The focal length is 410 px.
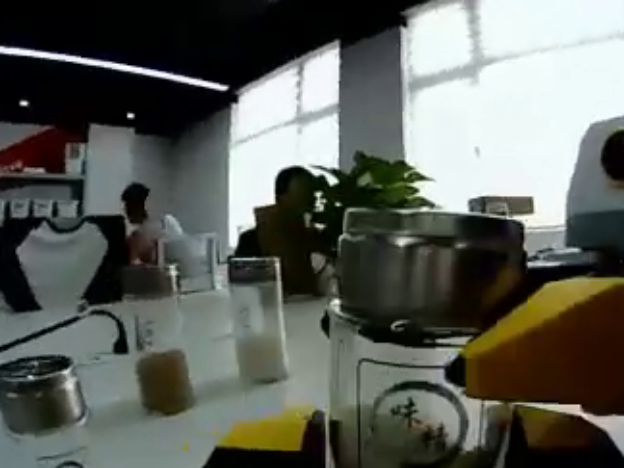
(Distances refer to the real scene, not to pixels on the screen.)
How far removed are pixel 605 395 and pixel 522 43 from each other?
2737 mm

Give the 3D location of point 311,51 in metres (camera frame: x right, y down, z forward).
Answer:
(-0.079, -1.670, 3.492)

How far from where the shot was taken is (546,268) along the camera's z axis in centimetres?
12.7

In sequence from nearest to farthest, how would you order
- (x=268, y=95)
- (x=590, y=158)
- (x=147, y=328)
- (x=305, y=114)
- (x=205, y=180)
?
(x=590, y=158), (x=147, y=328), (x=305, y=114), (x=268, y=95), (x=205, y=180)

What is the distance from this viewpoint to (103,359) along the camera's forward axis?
46.3cm

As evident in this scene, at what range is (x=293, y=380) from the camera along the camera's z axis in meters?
0.385

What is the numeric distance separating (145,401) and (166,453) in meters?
0.081

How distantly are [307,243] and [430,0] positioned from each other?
2.464 meters

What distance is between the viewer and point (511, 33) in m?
2.198

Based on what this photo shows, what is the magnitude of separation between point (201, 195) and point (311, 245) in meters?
4.090

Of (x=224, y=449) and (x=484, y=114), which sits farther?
(x=484, y=114)

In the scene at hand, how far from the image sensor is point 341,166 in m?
3.190

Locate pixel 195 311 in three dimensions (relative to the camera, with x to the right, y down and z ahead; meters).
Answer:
(-0.272, 0.170, 0.892)

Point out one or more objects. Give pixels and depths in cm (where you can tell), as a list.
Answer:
- seasoning bottle (418, 409): 8.2 cm
- small shaker (54, 447)

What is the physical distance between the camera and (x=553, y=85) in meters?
2.012

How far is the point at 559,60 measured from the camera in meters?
1.970

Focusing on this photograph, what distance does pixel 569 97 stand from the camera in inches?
76.57

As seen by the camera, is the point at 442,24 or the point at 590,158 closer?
the point at 590,158
